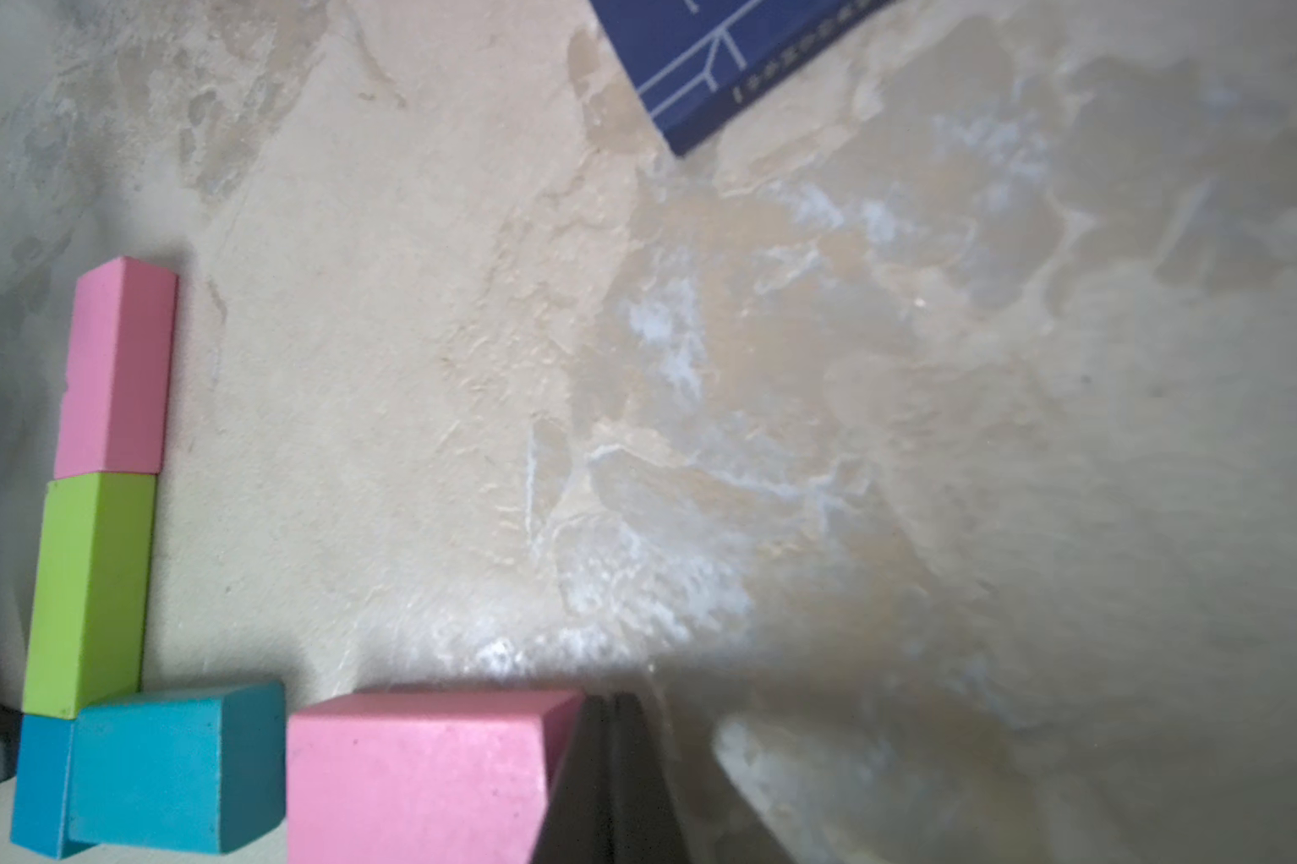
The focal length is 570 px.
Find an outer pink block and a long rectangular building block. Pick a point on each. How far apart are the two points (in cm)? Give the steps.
Outer pink block: pixel (110, 433), depth ≈ 16.2 cm
Long rectangular building block: pixel (88, 623), depth ≈ 15.2 cm
Difference across the image ≈ 4.7 cm
Depth difference = 16.2 − 15.2 = 1.0 cm
Distance = √(difference across the image² + depth difference²) = √(4.7² + 1.0²) = 4.8 cm
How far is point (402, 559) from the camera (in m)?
0.127
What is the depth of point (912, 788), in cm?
8.1
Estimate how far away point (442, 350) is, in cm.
13.0
